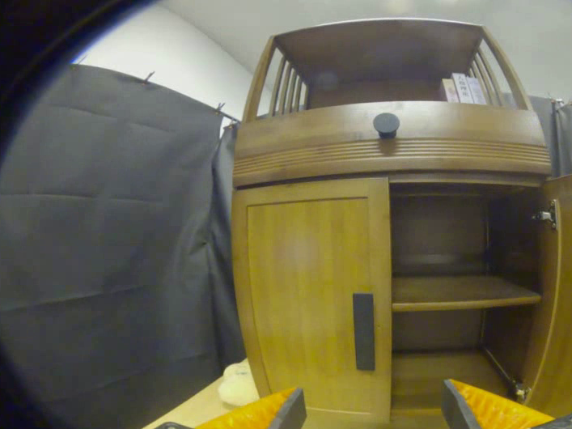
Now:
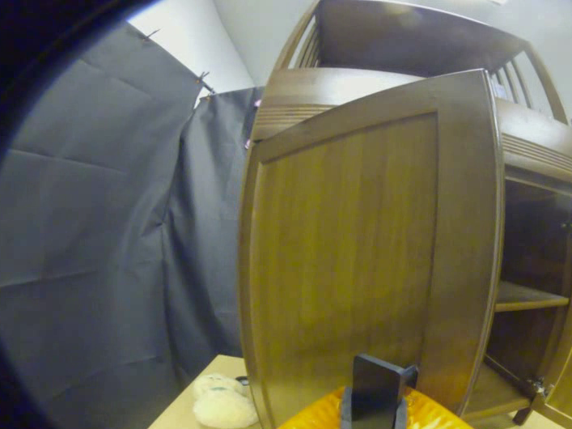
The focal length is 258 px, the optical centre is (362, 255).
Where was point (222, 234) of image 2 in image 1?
hidden
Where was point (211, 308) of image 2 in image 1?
hidden
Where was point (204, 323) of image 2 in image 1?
hidden
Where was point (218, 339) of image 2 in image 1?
hidden
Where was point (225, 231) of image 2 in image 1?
hidden
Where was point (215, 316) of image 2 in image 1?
hidden
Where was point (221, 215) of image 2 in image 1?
hidden
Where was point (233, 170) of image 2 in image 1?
hidden
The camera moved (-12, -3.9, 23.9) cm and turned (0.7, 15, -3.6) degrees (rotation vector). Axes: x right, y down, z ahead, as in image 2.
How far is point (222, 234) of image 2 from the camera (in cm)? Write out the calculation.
Match in image 1: hidden, so can't triangulate
Depth ≈ 75.1 cm
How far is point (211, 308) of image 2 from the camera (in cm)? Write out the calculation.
Match in image 1: hidden, so can't triangulate
Depth ≈ 74.1 cm
